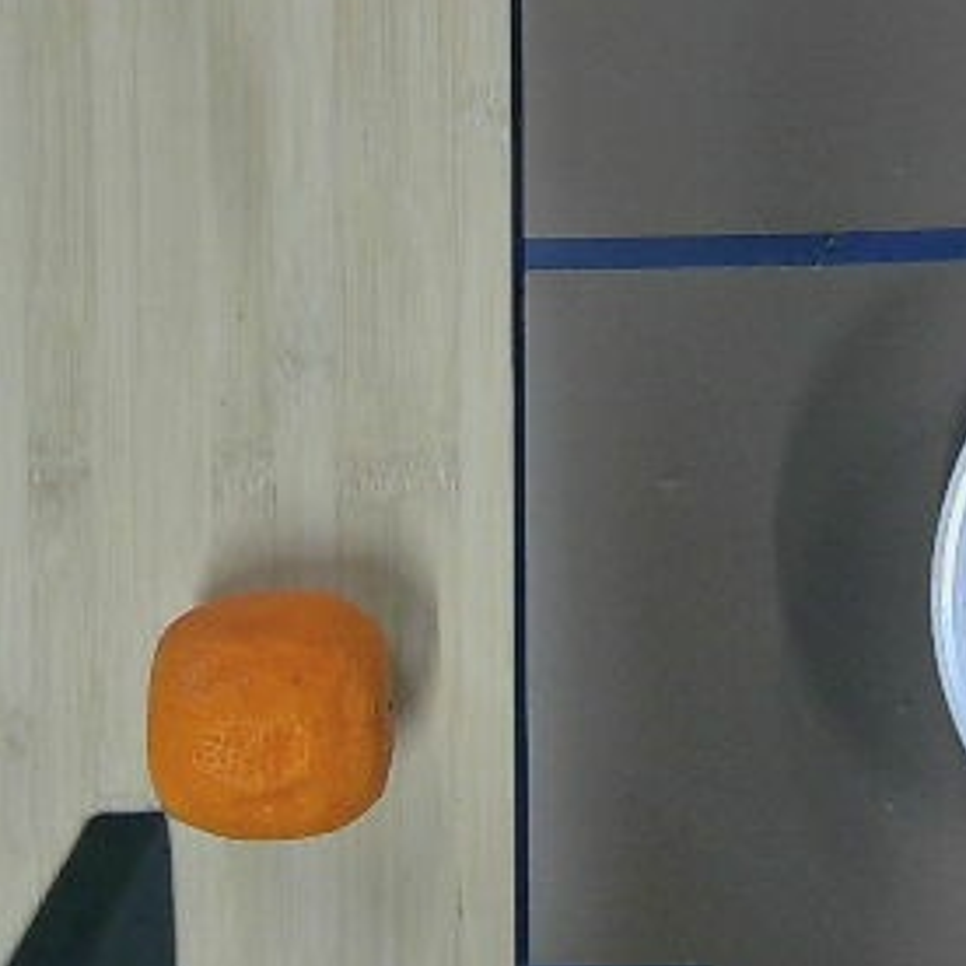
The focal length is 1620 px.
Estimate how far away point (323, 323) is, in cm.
48.8
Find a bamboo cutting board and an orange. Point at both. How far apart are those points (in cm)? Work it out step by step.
Bamboo cutting board: at (117, 253), depth ≈ 48.6 cm
Orange: at (274, 691), depth ≈ 44.4 cm
Difference across the image ≈ 13.3 cm
Depth difference = 48.6 - 44.4 = 4.2 cm
Total distance = √(difference across the image² + depth difference²) = √(13.3² + 4.2²) = 13.9 cm
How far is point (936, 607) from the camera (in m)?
0.476
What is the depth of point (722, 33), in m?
0.483
